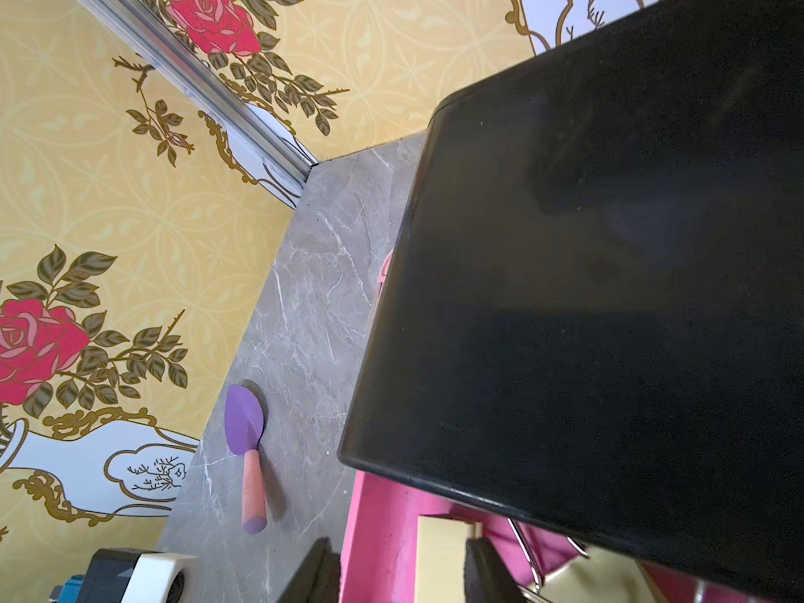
pre-approach end effector alignment for the gold clip at (x=439, y=587) ... 1.9 cm right; 7.4 cm down.
the gold clip at (x=439, y=587) approach depth from the fingertips ... 4.0 cm.
